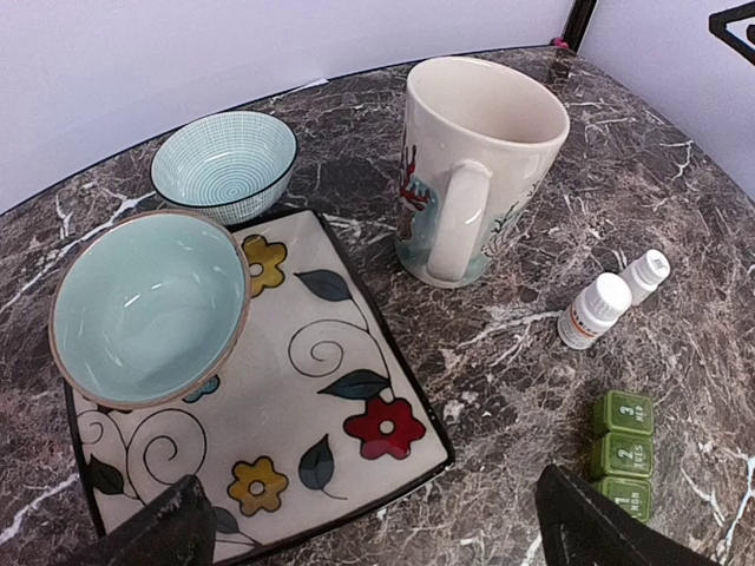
Which edge should a side-to-side scan start from, left or right, if the white pill bottle @ x=596, y=309 is meant to come ahead of the flowered tile @ x=315, y=409?
right

In a right-to-left scan of the image, is the striped blue bowl @ x=224, y=168 met after or before the midpoint?
after

If a box is put right beside the white pill bottle @ x=596, y=309 on its left-hand side in the picture, is it horizontally closer to the flowered tile @ x=315, y=409 than the white pill bottle @ x=596, y=309 is?
yes

